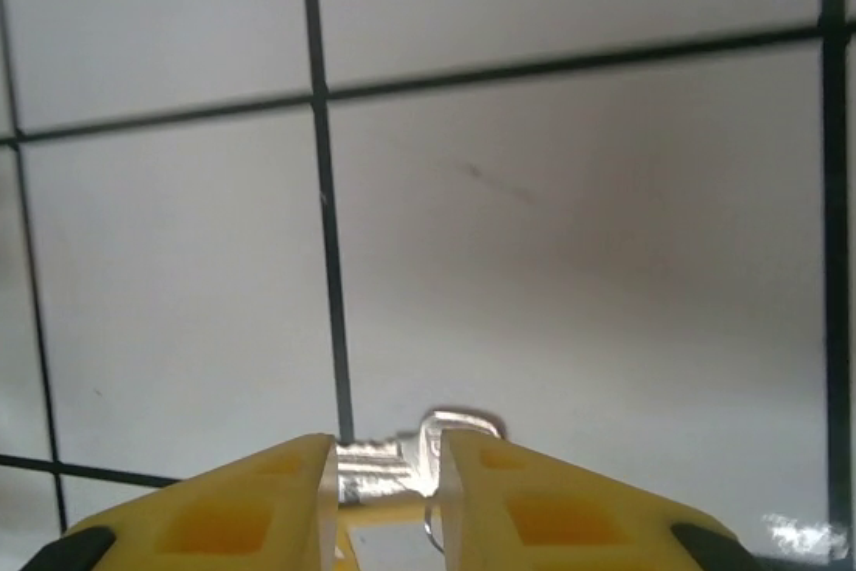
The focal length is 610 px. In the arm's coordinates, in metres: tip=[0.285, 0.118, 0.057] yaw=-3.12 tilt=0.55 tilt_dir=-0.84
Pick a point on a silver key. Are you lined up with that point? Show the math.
Silver key: at (394, 466)
Where the gripper would land: (464, 377)
Gap right in the picture ≈ -0.018 m
Gap up in the picture ≈ -0.024 m
Picture right, in the arm's axes = (cos(yaw), sin(yaw)) = (cos(-3.12), sin(-3.12)) = (-1.000, -0.022)
Picture up, in the arm's axes = (-sin(yaw), cos(yaw)) = (0.022, -1.000)
Move = gap right * picture right + gap up * picture up = -0.018 * (-1.000, -0.022) + (-0.024) * (0.022, -1.000) = (0.017, 0.024) m
Target = tip + move = (0.285, 0.118) + (0.017, 0.024) = (0.302, 0.142) m
Length of the move = sqrt(0.017^2 + 0.024^2) = 0.029 m
Lined up (within 0.02 m)? 0.029 >= 0.02, so no
